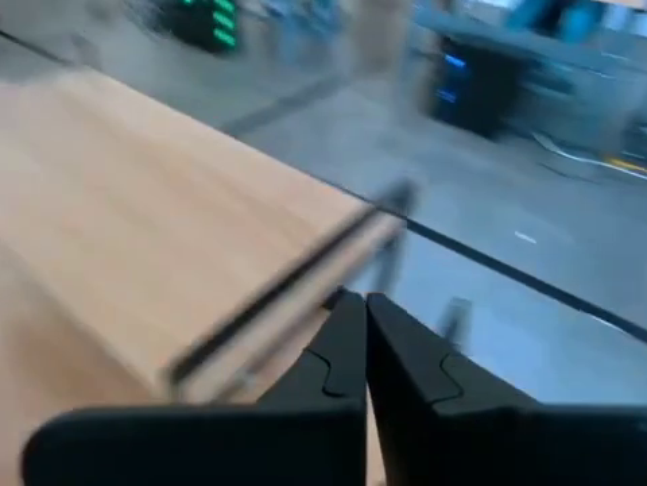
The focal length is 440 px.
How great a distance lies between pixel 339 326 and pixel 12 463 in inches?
13.36

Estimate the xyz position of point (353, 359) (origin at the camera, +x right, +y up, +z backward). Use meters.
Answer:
(0.005, -0.019, -0.072)

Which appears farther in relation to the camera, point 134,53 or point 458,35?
point 134,53

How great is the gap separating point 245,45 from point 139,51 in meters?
0.752

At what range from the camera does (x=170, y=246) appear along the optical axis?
0.890 feet

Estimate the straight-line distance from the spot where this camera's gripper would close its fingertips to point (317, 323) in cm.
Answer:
14.2

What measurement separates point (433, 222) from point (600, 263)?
26.56 inches

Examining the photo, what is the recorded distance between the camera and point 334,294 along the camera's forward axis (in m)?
0.264

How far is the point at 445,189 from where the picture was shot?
203.3cm

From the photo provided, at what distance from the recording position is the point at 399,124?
248.5 cm

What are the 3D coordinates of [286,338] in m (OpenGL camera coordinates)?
(-0.020, -0.050, -0.232)

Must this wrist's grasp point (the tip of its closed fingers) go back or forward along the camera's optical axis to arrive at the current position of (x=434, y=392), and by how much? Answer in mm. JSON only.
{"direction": "back", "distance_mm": 47}

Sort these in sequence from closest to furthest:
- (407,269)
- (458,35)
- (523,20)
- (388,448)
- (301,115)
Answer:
(388,448), (407,269), (523,20), (458,35), (301,115)

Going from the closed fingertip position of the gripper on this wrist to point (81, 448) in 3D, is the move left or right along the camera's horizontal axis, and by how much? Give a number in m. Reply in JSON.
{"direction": "left", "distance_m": 0.031}

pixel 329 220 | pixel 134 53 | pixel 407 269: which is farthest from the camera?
pixel 134 53

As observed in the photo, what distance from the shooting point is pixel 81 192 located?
1.002ft

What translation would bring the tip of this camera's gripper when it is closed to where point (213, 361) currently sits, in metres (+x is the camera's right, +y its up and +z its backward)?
(-0.064, -0.039, -0.103)

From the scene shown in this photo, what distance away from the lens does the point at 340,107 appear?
8.473 feet

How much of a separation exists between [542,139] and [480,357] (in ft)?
5.850

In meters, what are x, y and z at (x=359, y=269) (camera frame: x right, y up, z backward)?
(0.023, -0.017, -0.282)

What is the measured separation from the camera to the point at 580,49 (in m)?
2.050

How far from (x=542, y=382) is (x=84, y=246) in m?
1.305

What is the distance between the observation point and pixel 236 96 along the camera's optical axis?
256.1cm

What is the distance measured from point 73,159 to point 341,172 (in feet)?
5.803

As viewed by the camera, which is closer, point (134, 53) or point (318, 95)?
point (318, 95)

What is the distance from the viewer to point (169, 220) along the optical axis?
0.953ft
